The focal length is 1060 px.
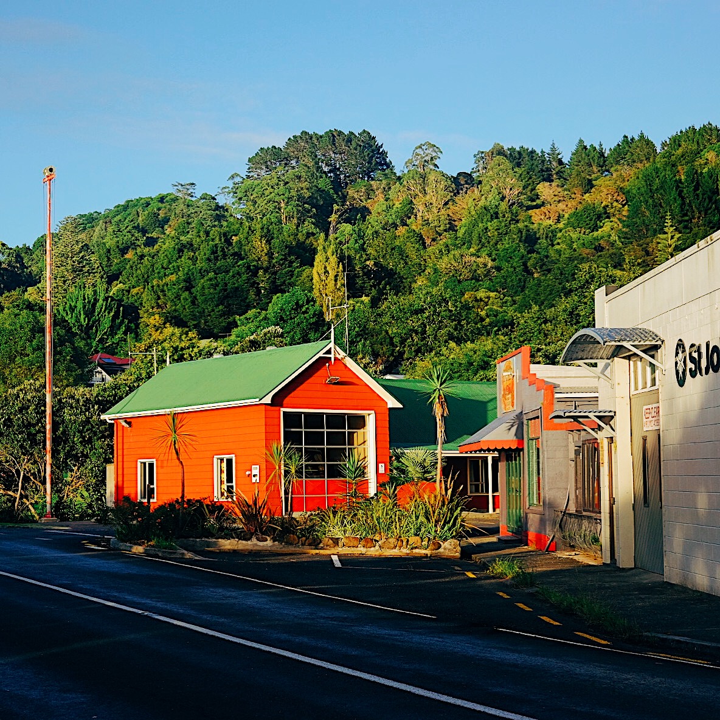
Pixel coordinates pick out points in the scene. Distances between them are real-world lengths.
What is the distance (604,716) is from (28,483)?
40922 mm

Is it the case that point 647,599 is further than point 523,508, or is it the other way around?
point 523,508

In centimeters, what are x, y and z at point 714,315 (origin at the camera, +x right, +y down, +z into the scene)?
(540, -67, 1616)

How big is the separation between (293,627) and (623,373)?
397 inches

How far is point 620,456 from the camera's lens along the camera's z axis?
20859 mm

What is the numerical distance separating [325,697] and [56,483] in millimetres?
38629

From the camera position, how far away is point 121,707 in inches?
352

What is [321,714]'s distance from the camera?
8.61m

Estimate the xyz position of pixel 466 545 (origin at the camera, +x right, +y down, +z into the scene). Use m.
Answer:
(2.67, 4.66, 26.62)

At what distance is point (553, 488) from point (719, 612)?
1068 centimetres

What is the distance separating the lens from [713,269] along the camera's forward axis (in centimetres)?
1619

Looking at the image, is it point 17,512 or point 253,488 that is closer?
point 253,488

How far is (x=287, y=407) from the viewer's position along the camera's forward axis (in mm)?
34406

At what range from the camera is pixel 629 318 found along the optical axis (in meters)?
20.7

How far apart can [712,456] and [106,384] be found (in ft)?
133

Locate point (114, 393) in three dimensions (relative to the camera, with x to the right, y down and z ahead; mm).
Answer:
(-11323, 1526, 48906)

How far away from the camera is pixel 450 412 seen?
43.7 metres

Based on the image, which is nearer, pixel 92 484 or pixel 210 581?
pixel 210 581

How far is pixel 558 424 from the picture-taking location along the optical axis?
2452 cm

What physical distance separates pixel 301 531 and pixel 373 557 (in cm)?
295

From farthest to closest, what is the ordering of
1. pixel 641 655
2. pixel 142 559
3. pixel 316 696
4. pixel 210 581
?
pixel 142 559 > pixel 210 581 > pixel 641 655 > pixel 316 696

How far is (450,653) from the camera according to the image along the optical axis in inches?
452

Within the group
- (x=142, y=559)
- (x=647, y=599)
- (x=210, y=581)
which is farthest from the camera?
(x=142, y=559)
